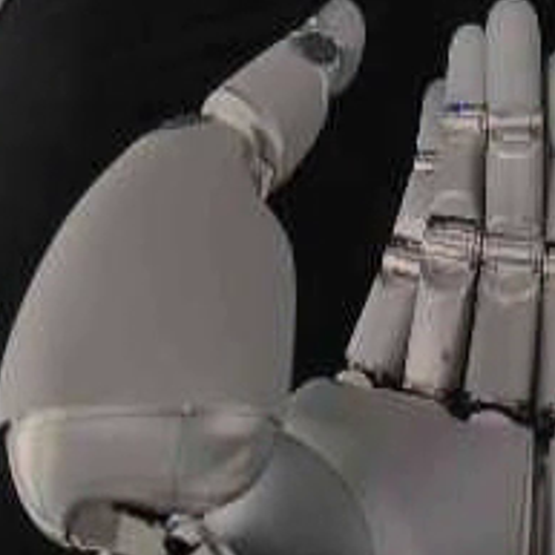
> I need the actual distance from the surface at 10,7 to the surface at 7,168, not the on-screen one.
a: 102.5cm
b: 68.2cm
b
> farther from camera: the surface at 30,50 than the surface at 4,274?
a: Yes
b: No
a
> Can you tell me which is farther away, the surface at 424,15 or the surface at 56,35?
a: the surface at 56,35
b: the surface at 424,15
a
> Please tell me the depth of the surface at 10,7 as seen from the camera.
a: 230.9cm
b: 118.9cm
b
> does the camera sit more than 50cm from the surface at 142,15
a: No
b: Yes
b
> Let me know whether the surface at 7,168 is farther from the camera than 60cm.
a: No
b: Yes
b
